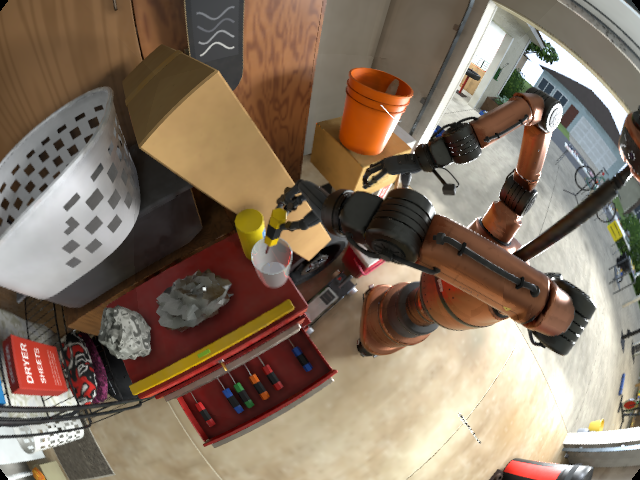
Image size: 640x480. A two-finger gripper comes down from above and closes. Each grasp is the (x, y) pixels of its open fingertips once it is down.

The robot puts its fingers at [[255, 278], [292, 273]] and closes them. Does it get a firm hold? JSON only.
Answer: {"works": true}

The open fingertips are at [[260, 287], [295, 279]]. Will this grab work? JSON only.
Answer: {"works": false, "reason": "slips"}

